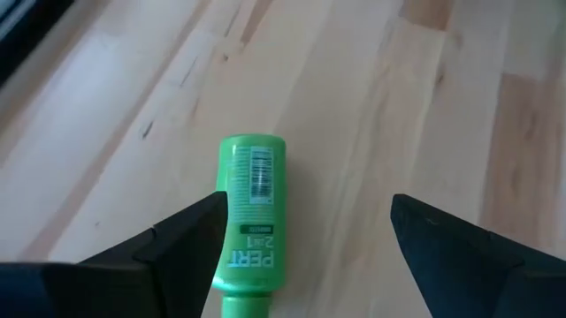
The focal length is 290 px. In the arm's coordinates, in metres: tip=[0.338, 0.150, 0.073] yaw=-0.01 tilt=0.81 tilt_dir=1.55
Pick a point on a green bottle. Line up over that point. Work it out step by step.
Green bottle: pixel (252, 212)
Spot straight below the gripper: (301, 241)
Offset right in the picture: about -0.026 m
Offset up in the picture: about 0.009 m
Picture right, in the arm's axes = (cos(yaw), sin(yaw)) = (cos(-0.01), sin(-0.01)) = (1.000, -0.010)
Picture up, in the arm's axes = (-sin(yaw), cos(yaw)) = (0.010, 1.000)
Move = offset right * picture right + offset up * picture up = -0.026 * (1.000, -0.010) + 0.009 * (0.010, 1.000) = (-0.026, 0.009) m
Goal = tip + move = (0.338, 0.150) + (-0.026, 0.009) = (0.312, 0.159) m
Length of the move = sqrt((-0.026)^2 + 0.009^2) = 0.028 m
Already lined up (within 0.02 m)? 0.028 >= 0.02, so no
